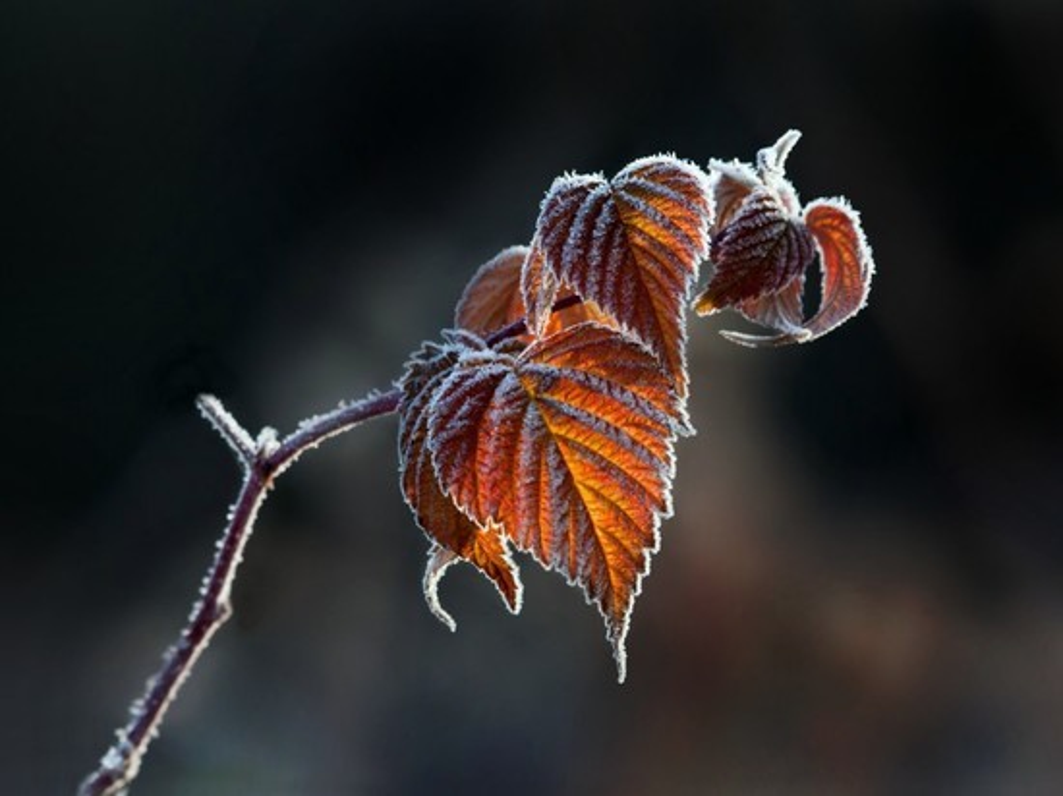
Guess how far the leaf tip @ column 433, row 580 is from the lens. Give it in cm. 29.4 centimetres from the camera.
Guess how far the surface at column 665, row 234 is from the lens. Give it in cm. 27.8 centimetres from the camera.
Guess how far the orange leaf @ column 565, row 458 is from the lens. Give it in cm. 27.6 centimetres from the camera.
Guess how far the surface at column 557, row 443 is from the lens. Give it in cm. 27.7 centimetres from the camera.
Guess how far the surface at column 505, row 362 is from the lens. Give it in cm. 28.6 centimetres from the camera.
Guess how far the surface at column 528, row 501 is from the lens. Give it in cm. 27.4 centimetres from the camera.
